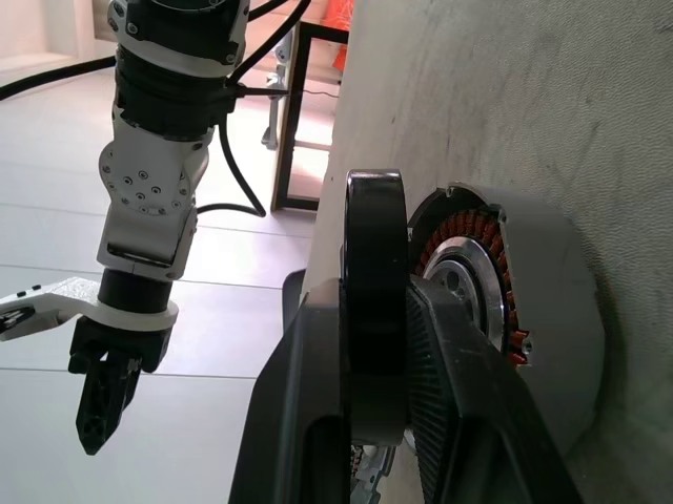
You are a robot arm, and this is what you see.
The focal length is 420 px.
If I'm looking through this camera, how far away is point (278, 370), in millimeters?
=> Point (278, 370) lies at roughly 66 mm from the camera.
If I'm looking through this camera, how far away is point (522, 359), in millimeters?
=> Point (522, 359) lies at roughly 105 mm from the camera.
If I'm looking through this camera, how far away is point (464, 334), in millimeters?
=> Point (464, 334) lies at roughly 69 mm from the camera.
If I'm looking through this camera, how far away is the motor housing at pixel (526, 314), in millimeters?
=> The motor housing at pixel (526, 314) lies at roughly 101 mm from the camera.
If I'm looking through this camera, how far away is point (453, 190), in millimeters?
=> Point (453, 190) lies at roughly 147 mm from the camera.
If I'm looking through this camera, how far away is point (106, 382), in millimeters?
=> Point (106, 382) lies at roughly 280 mm from the camera.
